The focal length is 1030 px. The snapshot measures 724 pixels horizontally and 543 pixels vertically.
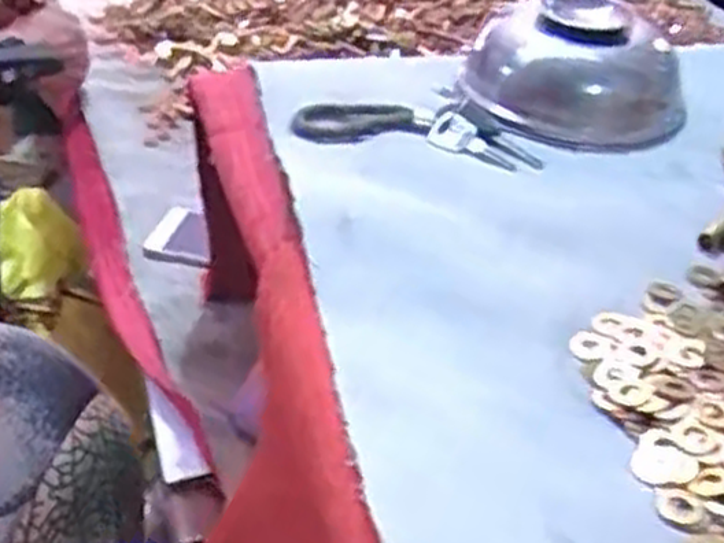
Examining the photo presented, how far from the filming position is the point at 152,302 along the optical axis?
0.804m

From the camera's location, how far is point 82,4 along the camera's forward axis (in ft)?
4.337

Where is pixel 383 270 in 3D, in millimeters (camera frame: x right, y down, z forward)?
(10, 0, 467)

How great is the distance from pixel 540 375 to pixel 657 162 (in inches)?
8.59

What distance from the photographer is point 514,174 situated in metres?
0.563

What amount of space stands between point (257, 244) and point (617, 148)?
8.78 inches

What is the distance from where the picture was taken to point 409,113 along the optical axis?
0.584 metres

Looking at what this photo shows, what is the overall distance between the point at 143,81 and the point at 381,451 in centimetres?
84.8

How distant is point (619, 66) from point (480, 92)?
84mm

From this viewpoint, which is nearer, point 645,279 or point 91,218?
point 645,279

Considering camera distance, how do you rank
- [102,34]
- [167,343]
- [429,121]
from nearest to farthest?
[429,121] → [167,343] → [102,34]

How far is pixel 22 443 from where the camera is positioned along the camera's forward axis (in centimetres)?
42.0

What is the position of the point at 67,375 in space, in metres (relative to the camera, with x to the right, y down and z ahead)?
(-0.129, 0.046, 0.460)

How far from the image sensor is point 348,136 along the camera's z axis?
56.8 centimetres

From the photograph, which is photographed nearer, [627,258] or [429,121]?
[627,258]

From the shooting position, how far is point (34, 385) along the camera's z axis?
0.441 meters

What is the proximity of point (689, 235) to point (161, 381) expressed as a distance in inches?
14.50

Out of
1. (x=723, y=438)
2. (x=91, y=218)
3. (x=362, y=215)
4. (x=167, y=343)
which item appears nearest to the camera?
(x=723, y=438)

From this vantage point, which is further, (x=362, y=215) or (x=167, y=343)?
(x=167, y=343)

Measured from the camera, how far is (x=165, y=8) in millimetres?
1254

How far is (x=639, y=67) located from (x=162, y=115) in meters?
0.572

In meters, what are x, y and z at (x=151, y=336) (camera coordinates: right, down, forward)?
(-0.153, 0.047, 0.759)

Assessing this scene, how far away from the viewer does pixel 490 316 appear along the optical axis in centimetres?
45.1
